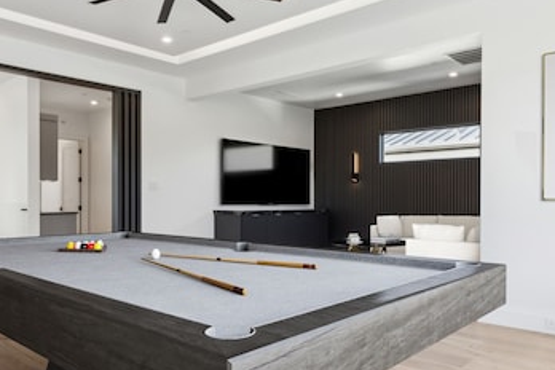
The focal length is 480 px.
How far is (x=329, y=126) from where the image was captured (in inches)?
341

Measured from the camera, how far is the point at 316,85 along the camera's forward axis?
696 centimetres

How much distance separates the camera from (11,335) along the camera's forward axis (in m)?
1.31

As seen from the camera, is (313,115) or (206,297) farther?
(313,115)

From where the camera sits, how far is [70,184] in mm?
8410

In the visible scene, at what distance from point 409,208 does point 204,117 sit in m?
3.46

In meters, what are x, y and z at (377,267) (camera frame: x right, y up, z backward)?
(0.40, -0.34, -1.96)

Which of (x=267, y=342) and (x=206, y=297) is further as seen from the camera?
(x=206, y=297)

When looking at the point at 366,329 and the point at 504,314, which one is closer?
the point at 366,329

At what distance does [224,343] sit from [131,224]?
5.25m

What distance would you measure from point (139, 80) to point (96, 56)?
65 cm

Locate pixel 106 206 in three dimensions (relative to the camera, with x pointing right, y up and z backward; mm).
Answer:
(-3023, -388, -8253)

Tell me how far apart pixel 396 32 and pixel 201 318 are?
405 cm

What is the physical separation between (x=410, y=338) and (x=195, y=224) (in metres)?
5.59

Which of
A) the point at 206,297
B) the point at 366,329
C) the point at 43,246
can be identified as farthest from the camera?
the point at 43,246

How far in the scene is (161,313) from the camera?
1020 mm

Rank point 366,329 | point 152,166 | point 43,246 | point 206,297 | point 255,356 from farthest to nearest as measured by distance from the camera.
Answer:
point 152,166, point 43,246, point 206,297, point 366,329, point 255,356

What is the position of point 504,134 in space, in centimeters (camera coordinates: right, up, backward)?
(181, 39, -394)

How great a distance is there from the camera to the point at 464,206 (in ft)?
23.3

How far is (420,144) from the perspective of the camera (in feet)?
24.9

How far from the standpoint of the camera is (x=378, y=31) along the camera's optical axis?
4.65 metres

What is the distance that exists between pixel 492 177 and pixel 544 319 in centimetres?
115

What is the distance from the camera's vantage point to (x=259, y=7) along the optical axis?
14.2ft
